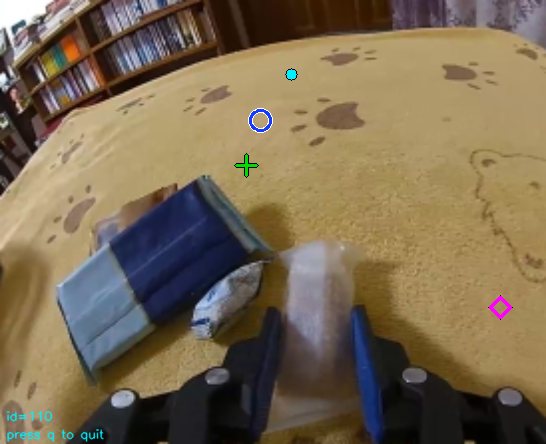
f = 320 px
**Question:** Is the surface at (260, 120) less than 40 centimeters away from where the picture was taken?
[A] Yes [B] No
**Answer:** [A]

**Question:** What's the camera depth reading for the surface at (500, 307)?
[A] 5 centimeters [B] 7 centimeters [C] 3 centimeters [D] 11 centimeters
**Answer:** [D]

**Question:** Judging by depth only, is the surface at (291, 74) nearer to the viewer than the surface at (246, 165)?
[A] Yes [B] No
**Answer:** [B]

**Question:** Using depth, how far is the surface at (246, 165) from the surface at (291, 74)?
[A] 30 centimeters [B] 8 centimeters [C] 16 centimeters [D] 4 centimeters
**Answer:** [C]

